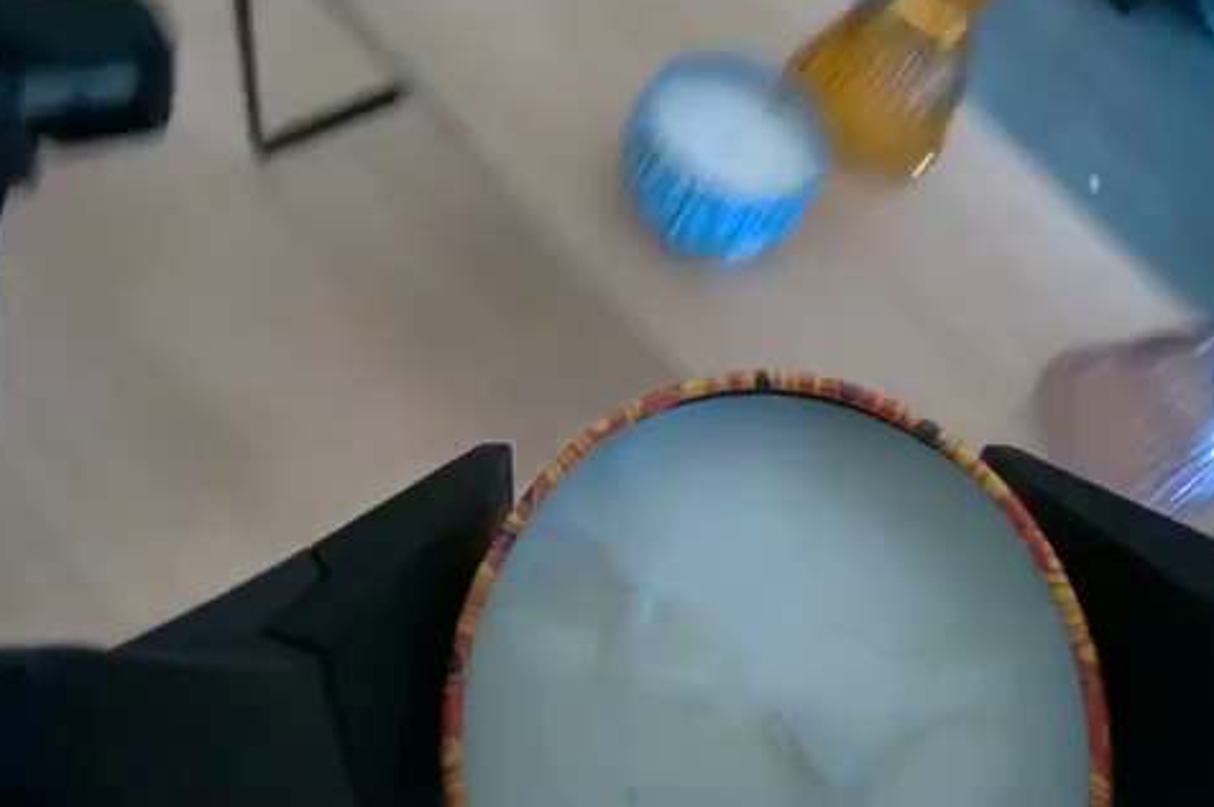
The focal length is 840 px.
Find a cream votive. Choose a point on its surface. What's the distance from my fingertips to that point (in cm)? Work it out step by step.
Where the fingertips would meet: at (758, 487), depth ≈ 10.9 cm
Cream votive: at (762, 575), depth ≈ 7.9 cm
Forward = object depth − fingertip depth = 7.9 − 10.9 = -3.0 cm
Right of the fingertips ≈ -0.2 cm
Down from the fingertips ≈ 0.3 cm
Straight-line distance = √(forward² + right² + down²) = √((-3.0)² + (-0.2)² + 0.3²) = 3.0 cm
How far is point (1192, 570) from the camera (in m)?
0.07
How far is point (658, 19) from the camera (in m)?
0.32
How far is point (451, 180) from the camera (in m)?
0.43
